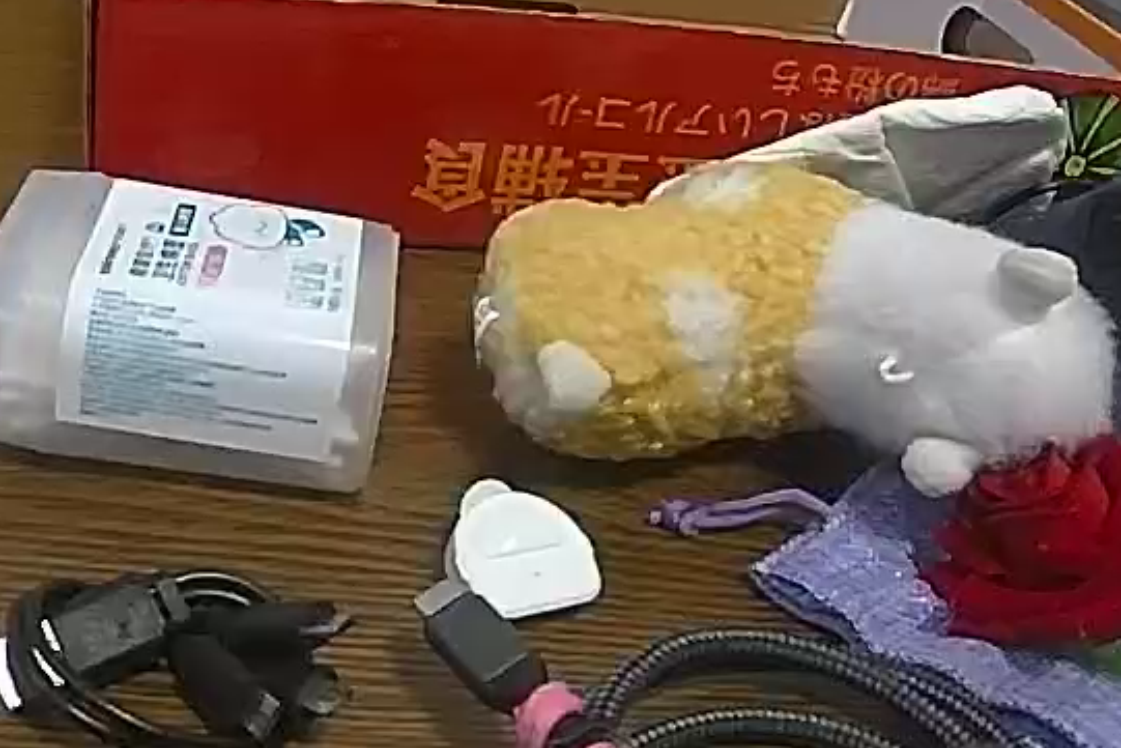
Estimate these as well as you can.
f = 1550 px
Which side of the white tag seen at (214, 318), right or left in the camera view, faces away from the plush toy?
Left
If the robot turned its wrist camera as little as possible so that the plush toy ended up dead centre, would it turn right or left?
Right
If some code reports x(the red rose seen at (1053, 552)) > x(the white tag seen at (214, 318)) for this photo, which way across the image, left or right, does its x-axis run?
Right
